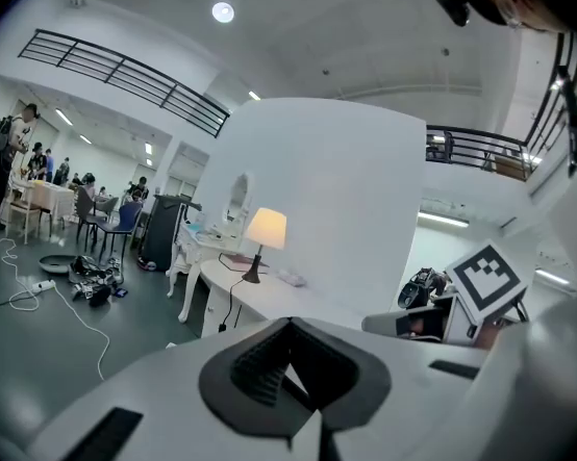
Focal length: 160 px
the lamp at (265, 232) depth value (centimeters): 69.7
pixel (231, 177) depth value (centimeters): 209.2
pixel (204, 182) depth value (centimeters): 286.9
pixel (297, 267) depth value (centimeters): 106.1
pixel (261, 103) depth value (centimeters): 229.3
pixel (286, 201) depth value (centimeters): 129.3
